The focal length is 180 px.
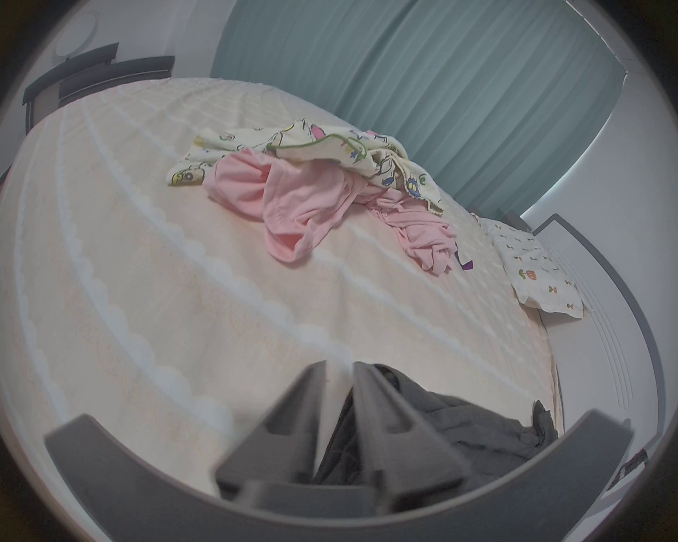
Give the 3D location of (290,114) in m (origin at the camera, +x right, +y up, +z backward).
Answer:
(-0.158, 0.518, -0.479)

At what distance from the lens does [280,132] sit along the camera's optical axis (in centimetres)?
16.2

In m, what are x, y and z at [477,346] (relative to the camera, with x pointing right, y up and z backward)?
(0.208, -0.111, -0.220)

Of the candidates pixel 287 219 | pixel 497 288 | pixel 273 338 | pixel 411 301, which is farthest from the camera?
pixel 497 288

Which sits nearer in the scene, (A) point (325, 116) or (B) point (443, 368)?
(B) point (443, 368)

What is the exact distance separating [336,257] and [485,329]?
0.290m

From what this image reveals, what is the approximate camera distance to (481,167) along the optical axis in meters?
0.989

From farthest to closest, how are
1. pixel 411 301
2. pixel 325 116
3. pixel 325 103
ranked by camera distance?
pixel 325 103 > pixel 325 116 > pixel 411 301

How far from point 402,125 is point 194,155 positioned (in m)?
1.385

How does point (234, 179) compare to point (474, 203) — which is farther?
point (474, 203)

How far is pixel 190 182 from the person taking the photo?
14.7 cm

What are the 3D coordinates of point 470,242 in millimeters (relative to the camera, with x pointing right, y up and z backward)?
(428, 92, -511)

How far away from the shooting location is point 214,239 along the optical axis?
133 mm

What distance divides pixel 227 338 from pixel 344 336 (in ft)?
0.277

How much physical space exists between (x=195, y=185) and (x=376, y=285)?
22.2cm

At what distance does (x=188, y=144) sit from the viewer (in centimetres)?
18.2

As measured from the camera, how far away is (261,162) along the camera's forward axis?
147 mm

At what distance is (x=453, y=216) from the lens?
0.599 m

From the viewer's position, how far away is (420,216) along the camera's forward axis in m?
0.263

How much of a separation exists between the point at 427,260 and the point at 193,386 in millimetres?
286

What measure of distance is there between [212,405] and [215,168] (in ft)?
0.609

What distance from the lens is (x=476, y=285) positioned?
33.6 cm

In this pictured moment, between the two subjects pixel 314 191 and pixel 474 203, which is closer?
pixel 314 191
